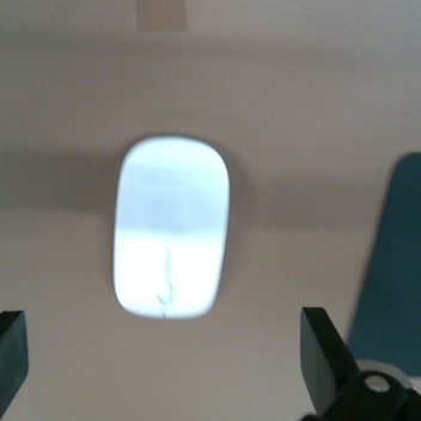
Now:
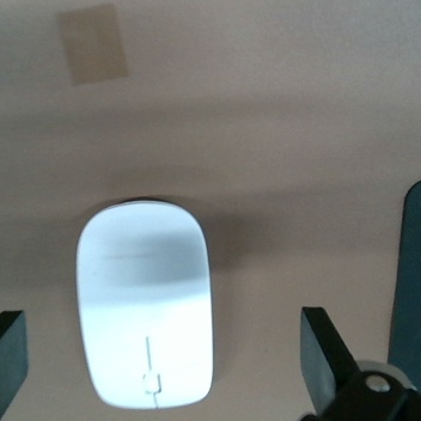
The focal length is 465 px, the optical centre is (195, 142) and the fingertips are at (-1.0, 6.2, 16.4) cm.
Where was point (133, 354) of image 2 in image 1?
[154, 265]
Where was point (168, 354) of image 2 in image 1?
[182, 269]
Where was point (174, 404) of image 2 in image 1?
[179, 316]
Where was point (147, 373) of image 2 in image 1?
[162, 282]
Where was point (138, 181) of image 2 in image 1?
[179, 119]
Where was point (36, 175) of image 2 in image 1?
[93, 102]
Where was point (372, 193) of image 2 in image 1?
[367, 158]
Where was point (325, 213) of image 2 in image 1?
[327, 169]
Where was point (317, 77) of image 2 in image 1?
[341, 54]
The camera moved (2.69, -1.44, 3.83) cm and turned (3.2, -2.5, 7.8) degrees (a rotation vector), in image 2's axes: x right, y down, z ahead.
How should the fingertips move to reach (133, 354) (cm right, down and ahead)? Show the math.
In image 1: (154, 265)
Lens distortion: small
Corrected for the turn = (154, 265) rotated by (-3.2, 2.5, -7.8) degrees = (193, 296)
Shift in x = 193 - 133 = 60 px
Pixels from centre = 193 - 195 = -2 px
Depth = (focal length * move right - pixels from centre * move ahead) / shift = (465 * 2.69 - (-2) * 3.83) / 60 = (1250.85 - (-7.66)) / 60 = 1258.51 / 60 = 21.0 cm
Right of the camera = (x - centre x) * depth / focal length = (133 - 195) * 21.0 / 465 = -2.8 cm
Down from the camera = (y - centre y) * depth / focal length = (354 - 142) * 21.0 / 465 = 9.6 cm
From the fingertips = (right, down, depth) - fingertips = (-2.8, 9.6, 21.0) - (-1.0, 6.2, 16.4) = (-1.8, 3.4, 4.6) cm
Between the fingers? no
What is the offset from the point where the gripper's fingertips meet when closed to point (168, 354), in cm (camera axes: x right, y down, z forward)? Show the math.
In image 1: (182, 269)
Lens distortion: small
Corrected for the turn = (182, 269) rotated by (-3.2, 2.5, -7.8) degrees = (222, 297)
Shift in y = 297 - 354 = -57 px
Pixels from centre = 297 - 142 = 155 px
Depth = (focal length * move down - pixels from centre * move ahead) / shift = (465 * (-1.44) - 155 * 3.83) / (-57) = (-669.6 - 593.65) / (-57) = -1263.25 / (-57) = 22.2 cm
Right of the camera = (x - centre x) * depth / focal length = (168 - 195) * 22.2 / 465 = -1.3 cm
Down from the camera = (y - centre y) * depth / focal length = (354 - 142) * 22.2 / 465 = 10.1 cm
From the fingertips = (right, down, depth) - fingertips = (-1.3, 10.1, 22.2) - (-1.0, 6.2, 16.4) = (-0.3, 3.9, 5.8) cm
Between the fingers? no
